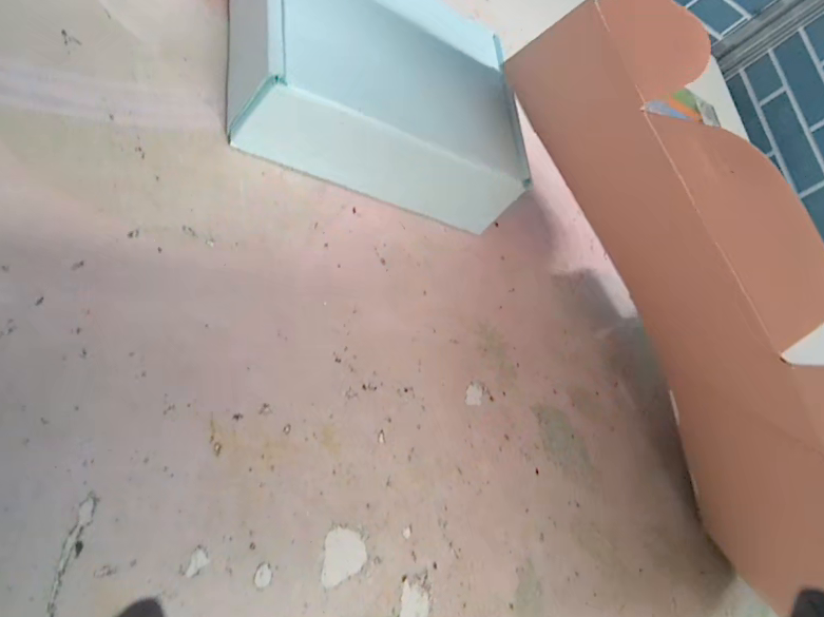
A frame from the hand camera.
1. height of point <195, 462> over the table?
0.0 cm
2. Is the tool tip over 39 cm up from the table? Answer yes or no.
no
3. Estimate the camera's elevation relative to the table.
24.3 cm
